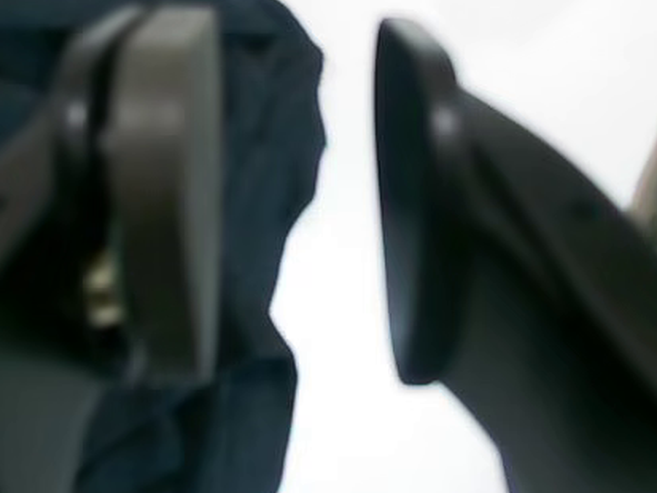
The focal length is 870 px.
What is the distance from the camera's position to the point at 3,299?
0.073 meters

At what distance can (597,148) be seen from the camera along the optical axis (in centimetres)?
28.9

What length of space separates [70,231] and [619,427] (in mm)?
50

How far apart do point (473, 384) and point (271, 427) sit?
136mm

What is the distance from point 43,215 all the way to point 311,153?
13.7 cm

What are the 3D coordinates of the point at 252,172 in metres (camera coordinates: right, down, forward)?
(-0.018, -0.018, 0.206)

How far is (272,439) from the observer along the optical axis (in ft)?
0.737

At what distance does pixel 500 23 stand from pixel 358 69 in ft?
0.175

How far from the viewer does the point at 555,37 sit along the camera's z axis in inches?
10.44

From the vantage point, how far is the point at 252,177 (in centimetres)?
20.6

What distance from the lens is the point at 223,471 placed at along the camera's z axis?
0.217 meters

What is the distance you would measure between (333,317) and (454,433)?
0.065 meters

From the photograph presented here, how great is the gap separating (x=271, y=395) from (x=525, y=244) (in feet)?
0.496

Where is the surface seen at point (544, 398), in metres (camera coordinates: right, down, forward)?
(0.019, 0.013, 0.079)

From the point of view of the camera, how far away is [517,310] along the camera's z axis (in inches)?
3.16

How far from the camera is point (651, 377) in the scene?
63mm

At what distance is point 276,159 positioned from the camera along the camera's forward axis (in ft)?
0.685

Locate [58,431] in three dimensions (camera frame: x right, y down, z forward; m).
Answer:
(-0.027, 0.018, 0.089)
